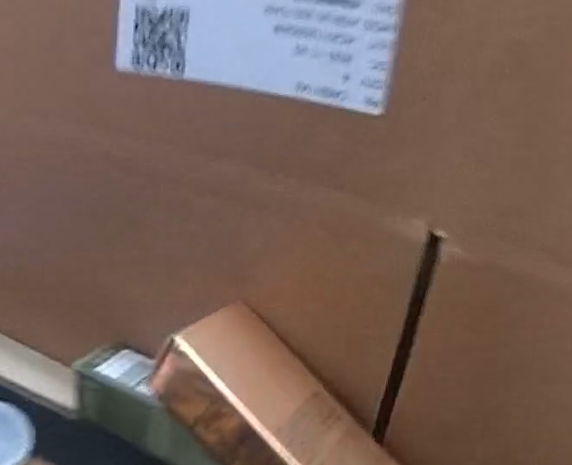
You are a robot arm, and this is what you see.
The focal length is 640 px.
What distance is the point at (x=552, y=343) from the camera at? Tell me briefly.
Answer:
Looks like 168 millimetres.
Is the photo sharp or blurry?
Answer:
Somewhat blurry.
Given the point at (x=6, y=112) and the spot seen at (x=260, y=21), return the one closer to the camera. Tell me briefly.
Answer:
The spot seen at (x=260, y=21), I think.
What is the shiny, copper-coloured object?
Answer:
It looks like a box with a metallic copper finish.
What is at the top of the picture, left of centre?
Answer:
It is a white label with a QR-like code and printed text, stuck on cardboard.
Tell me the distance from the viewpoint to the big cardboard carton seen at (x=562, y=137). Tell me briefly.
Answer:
Somewhere near 153 millimetres.
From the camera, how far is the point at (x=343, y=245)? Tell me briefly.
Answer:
Its depth is about 187 millimetres.
